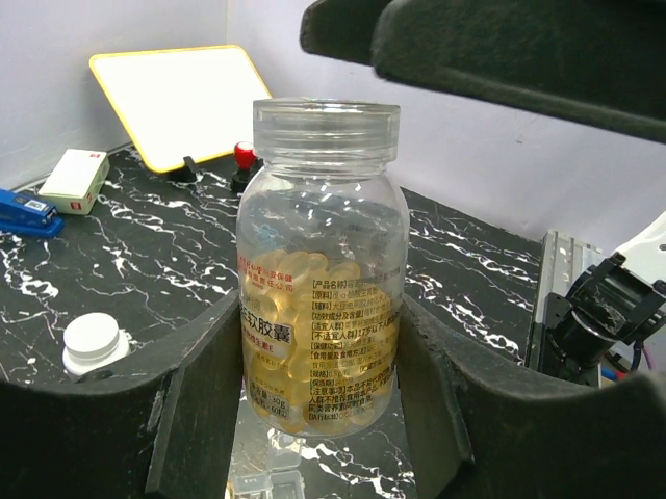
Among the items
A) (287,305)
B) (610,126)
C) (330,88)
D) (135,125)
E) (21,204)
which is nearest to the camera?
(610,126)

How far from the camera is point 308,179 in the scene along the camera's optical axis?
0.327 ft

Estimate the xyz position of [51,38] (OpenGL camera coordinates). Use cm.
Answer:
(-38.2, 29.8, -56.2)

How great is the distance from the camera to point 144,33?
68.5 centimetres

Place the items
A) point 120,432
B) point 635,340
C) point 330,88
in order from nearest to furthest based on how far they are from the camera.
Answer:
point 120,432 → point 635,340 → point 330,88

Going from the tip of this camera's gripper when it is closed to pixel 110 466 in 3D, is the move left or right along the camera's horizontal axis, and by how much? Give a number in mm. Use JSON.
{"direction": "left", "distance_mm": 30}

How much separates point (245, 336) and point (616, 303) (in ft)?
1.494

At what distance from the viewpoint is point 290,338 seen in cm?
10.7

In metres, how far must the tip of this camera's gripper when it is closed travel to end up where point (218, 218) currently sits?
0.484

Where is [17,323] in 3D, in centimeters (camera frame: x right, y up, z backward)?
(-31.7, -7.4, -41.4)

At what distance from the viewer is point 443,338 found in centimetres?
9.8

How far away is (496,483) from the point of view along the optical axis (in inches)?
2.52

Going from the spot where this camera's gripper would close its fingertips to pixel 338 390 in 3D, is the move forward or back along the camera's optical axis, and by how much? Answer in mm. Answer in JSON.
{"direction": "back", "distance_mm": 37}

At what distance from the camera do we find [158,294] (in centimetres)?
47.6

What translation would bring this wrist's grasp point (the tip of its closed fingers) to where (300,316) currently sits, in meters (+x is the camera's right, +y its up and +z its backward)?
(-0.005, 0.002, 0.045)

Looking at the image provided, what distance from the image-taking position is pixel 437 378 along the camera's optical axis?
87 millimetres

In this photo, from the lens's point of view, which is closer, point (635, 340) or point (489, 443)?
point (489, 443)

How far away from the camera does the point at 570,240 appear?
0.737 metres

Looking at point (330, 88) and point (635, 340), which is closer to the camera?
point (635, 340)

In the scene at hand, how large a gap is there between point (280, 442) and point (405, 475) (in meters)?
0.118

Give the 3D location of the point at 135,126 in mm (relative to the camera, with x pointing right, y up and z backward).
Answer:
(-290, 192, -619)

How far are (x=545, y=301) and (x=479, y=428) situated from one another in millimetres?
606

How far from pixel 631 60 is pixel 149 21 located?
0.785 metres

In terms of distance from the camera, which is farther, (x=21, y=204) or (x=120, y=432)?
(x=21, y=204)

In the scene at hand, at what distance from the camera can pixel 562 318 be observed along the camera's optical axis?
0.513 metres

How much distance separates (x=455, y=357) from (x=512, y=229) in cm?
76.5

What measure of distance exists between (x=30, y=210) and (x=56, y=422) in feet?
1.826
